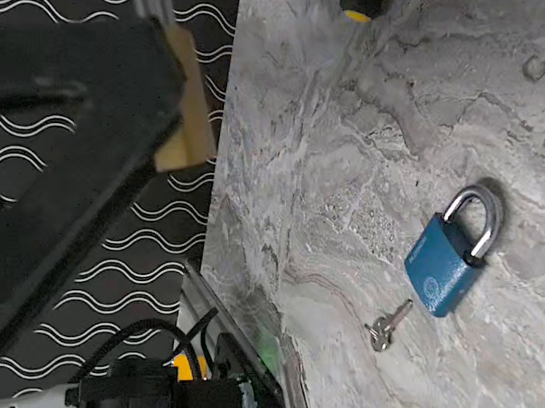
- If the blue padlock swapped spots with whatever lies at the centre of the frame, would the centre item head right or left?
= right
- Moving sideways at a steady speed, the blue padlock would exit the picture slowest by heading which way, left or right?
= left
